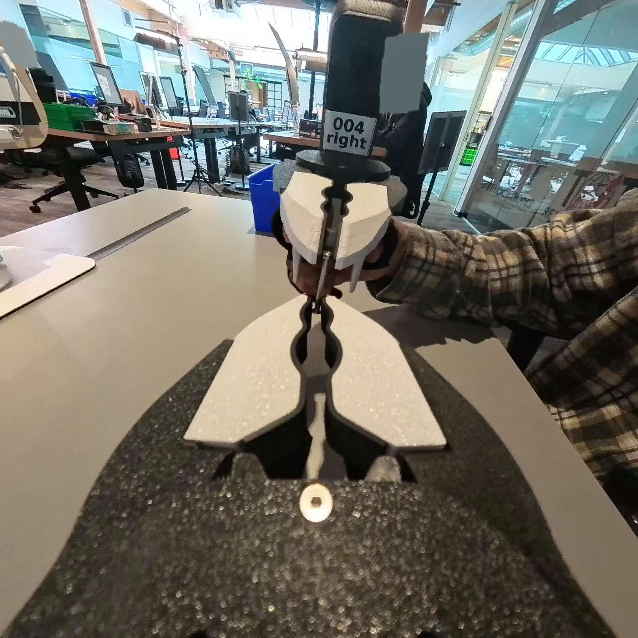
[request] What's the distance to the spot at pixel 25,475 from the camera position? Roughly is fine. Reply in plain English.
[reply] Seen from the camera, the spot at pixel 25,475 lies at a depth of 17 cm.
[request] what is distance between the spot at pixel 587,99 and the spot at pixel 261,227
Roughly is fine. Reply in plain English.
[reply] The spot at pixel 261,227 lies at a distance from the spot at pixel 587,99 of about 323 cm.
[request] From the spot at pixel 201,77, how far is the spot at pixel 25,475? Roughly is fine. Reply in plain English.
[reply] The actual distance between the spot at pixel 201,77 and the spot at pixel 25,475 is close to 492 cm.
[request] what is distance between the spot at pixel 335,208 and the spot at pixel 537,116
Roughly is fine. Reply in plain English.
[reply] A straight line from the spot at pixel 335,208 to the spot at pixel 537,116 would be 390 cm long.
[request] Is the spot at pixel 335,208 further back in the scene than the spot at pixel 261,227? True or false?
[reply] false
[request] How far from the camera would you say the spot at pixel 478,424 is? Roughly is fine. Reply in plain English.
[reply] The photo places the spot at pixel 478,424 at a depth of 7 cm.
